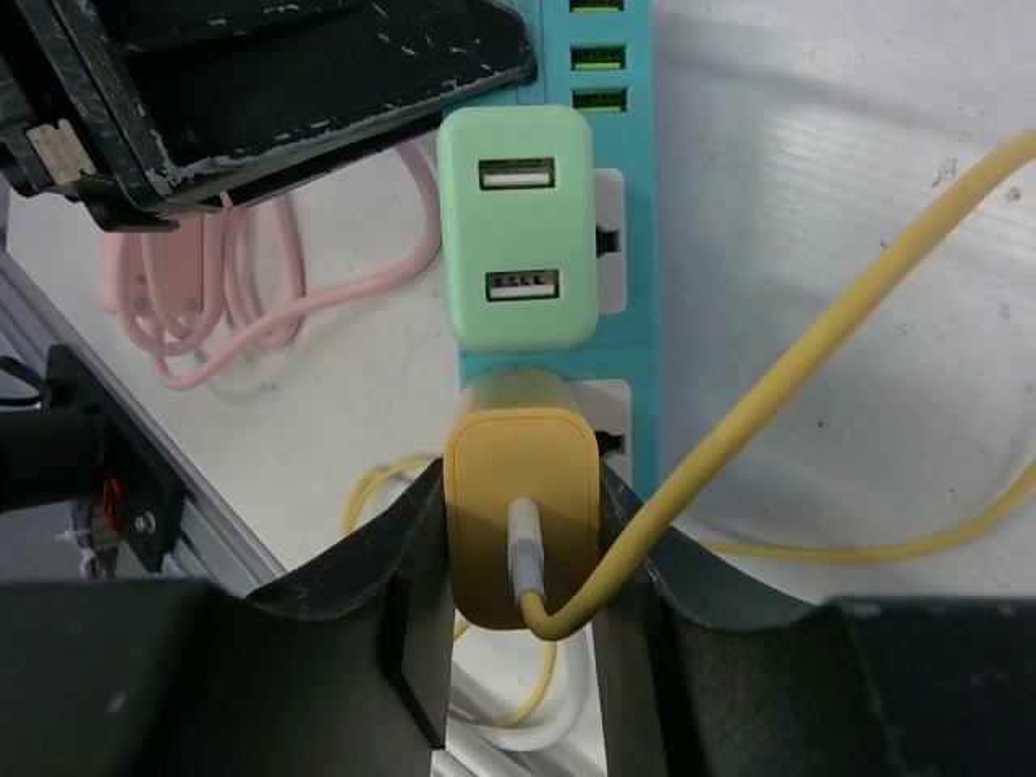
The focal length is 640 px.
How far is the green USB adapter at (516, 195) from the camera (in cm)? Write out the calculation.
Real size ≈ 4.3 cm
Opposite edges: (513, 107), (523, 350)
Size in pixels = √((523 - 513)² + (350 - 107)²) = 243 px
Depth = focal length × real size / size in pixels = 640 × 4.3 / 243 = 11.3 cm
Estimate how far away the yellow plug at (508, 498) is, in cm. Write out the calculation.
Real size ≈ 2.8 cm
Opposite edges: (447, 501), (598, 495)
Size in pixels = √((598 - 447)² + (501 - 495)²) = 151 px
Depth = focal length × real size / size in pixels = 640 × 2.8 / 151 = 11.9 cm
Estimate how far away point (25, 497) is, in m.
0.381
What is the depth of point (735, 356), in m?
0.184
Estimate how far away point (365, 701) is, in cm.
6.5
